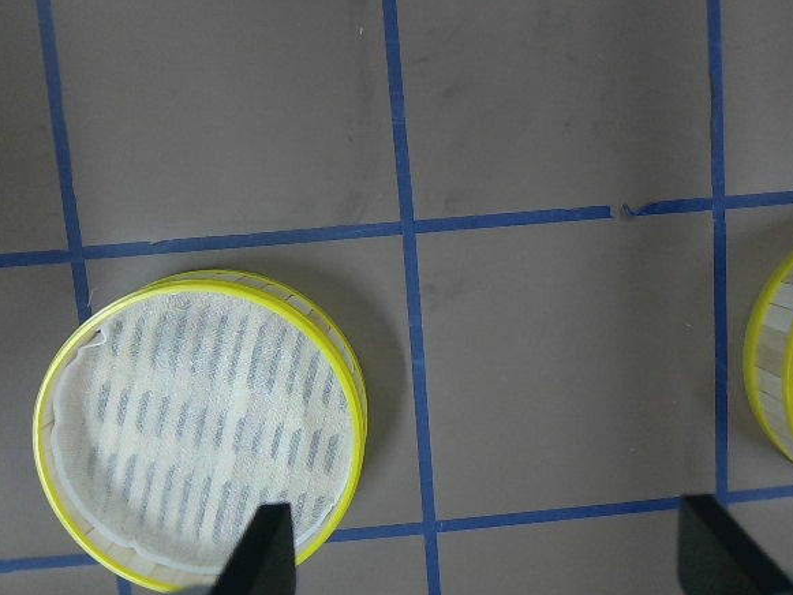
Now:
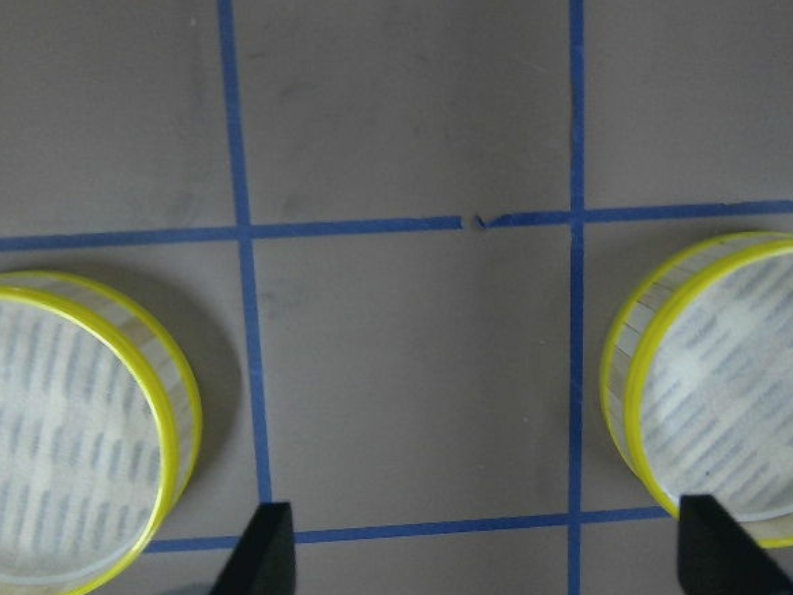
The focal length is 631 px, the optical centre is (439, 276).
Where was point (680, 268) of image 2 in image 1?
out of view
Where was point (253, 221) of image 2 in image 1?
[416, 217]
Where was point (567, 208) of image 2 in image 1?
[709, 195]
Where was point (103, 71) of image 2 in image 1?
[279, 82]
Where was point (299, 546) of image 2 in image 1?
[460, 533]
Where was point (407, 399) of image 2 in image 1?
[561, 384]
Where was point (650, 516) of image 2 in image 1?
out of view
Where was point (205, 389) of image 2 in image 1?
[370, 380]
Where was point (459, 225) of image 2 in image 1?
[608, 215]
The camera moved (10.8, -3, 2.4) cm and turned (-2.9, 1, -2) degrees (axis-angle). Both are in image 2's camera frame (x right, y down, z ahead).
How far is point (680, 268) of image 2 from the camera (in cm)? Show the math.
Same point in image 1: out of view, so can't triangulate
Depth ≈ 44.9 cm
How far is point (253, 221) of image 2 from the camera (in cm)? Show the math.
Same point in image 1: (416, 217)
Lens distortion: small
Without the rotation = (416, 217) rotated by (2.9, -1, 2) degrees = (407, 184)
Shift in x = 407 − 253 = 154 px
Pixels from centre = 407 − 439 = -32 px
Depth = (focal length × move right − pixels from centre × move ahead) ÷ shift = (631 × 10.8 − (-32) × 2.4) ÷ 154 = (6814.8 − (-76.8)) ÷ 154 = 6891.6 ÷ 154 = 44.8 cm
